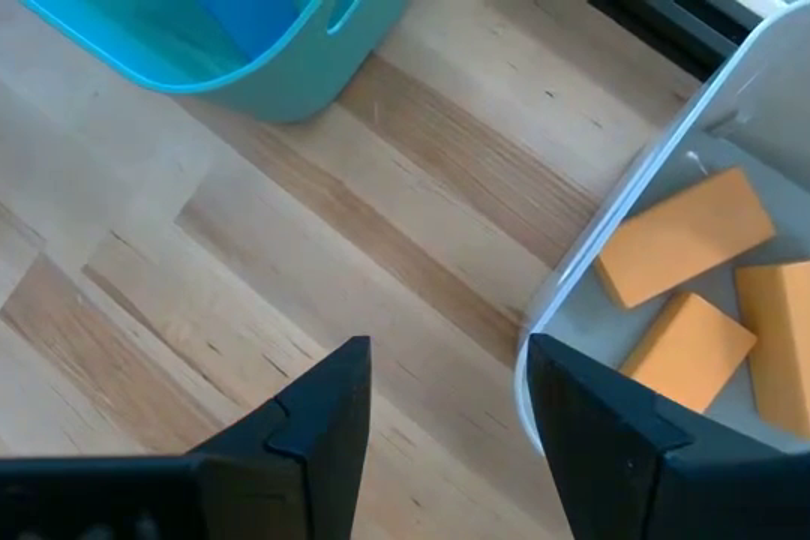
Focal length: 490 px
Operator: Which is closer to the manipulator's fingertips, the orange block near (x=687, y=357) or the teal bin near (x=170, y=45)?
Robot: The orange block.
Operator: How much approach distance remains between the fingertips and the white-grey bin near (x=780, y=119)? Round it.
Robot: 0.08 m.
Operator: How far must I translate sideways so my jaws align with the white-grey bin near (x=780, y=119)? Round it.
Robot: Right: 0.12 m.
Operator: Determine the vertical component, in the gripper camera image, of the white-grey bin near (x=780, y=119)'s offset from the gripper's pointing line. Round it.
Robot: Up: 0.05 m.
